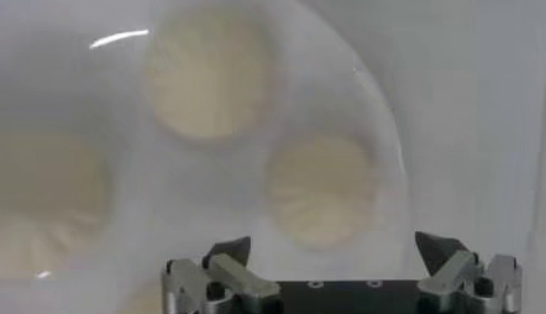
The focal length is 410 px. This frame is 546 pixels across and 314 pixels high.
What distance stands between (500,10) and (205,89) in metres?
0.30

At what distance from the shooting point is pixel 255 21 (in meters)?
0.27

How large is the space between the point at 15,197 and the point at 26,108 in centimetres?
5.1

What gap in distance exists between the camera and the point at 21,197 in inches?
9.75

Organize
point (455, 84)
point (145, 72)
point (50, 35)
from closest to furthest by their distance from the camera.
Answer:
point (50, 35) → point (145, 72) → point (455, 84)

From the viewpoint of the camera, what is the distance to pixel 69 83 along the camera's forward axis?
251mm

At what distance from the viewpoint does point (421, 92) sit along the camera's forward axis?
34.2cm

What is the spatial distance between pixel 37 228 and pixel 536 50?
17.83 inches

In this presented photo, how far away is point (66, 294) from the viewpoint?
0.26 meters

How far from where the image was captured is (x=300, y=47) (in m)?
0.28

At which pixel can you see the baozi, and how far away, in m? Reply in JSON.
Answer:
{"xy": [320, 187], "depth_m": 0.308}

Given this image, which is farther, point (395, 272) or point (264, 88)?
point (395, 272)

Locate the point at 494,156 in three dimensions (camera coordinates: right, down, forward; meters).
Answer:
(0.215, 0.000, 0.373)

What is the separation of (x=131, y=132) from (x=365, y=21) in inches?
7.73

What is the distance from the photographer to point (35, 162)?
0.25 metres

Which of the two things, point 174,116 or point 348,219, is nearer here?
point 174,116

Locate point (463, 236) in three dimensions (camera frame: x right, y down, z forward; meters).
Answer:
(0.178, 0.074, 0.363)

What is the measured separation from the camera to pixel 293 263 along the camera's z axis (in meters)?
0.30
